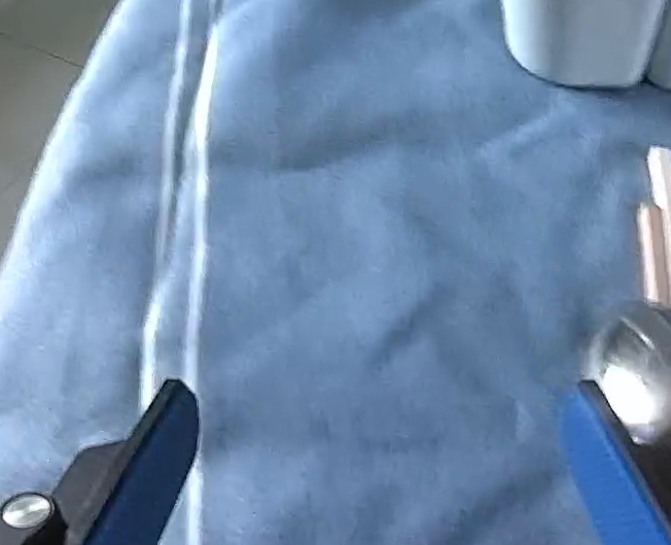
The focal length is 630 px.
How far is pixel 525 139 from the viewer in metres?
0.214

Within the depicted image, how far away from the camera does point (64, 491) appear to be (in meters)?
0.083

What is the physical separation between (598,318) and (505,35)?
13.6cm

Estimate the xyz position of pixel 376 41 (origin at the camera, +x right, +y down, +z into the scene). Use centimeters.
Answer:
(1.6, -9.5, 24.9)

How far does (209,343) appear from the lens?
0.581 feet

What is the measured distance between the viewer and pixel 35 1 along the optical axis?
1.312 meters

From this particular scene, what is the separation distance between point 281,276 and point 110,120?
110 mm

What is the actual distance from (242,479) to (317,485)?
0.75 inches

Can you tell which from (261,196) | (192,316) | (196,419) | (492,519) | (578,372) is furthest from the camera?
(261,196)

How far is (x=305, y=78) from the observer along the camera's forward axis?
9.45 inches

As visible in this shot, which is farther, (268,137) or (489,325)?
(268,137)

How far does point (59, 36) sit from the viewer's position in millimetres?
1194

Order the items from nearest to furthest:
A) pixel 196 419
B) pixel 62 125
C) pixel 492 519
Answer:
pixel 196 419 → pixel 492 519 → pixel 62 125

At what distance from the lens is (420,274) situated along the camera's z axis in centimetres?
18.6

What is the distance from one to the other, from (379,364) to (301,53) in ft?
0.461

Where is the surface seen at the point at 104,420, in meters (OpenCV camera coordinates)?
(-0.065, 0.042, 0.166)

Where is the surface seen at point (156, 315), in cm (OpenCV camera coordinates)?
(-5.3, 1.3, 18.4)

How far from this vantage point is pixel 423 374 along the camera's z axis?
0.166 metres

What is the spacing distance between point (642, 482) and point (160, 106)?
0.220m

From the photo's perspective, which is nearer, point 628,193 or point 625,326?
point 625,326

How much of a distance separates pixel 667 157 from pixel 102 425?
20.1 centimetres

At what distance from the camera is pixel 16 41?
121.7cm

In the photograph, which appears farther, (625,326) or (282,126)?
(282,126)
